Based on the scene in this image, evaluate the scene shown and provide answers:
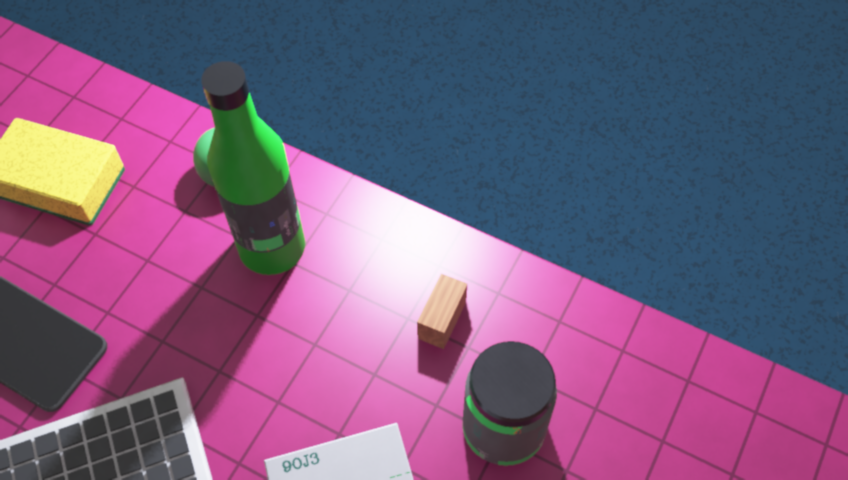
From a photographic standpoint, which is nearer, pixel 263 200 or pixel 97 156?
pixel 263 200

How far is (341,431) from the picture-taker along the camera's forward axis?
0.778 metres

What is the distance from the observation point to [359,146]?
189.1cm

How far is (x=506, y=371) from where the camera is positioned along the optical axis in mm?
696

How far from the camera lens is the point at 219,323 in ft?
2.713

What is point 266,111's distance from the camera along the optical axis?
193.6cm

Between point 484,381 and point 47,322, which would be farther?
point 47,322

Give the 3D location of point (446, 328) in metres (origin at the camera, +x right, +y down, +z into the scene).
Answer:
(0.018, 0.072, 0.788)

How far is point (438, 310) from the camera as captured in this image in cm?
79.5

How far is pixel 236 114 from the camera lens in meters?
0.679

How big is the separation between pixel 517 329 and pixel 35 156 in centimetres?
45.6

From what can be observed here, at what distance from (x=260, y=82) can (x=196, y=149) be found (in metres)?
1.145

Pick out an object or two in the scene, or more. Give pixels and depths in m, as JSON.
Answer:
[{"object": "bottle", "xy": [251, 175], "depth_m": 0.724}, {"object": "jar", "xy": [508, 402], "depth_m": 0.684}]

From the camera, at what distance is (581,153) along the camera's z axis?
187.8 cm

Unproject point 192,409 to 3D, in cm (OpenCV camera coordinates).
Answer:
(-18.7, 13.7, 78.3)

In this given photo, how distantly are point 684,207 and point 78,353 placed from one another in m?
1.282

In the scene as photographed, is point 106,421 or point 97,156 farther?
point 97,156

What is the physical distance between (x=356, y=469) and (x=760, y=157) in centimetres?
151.1
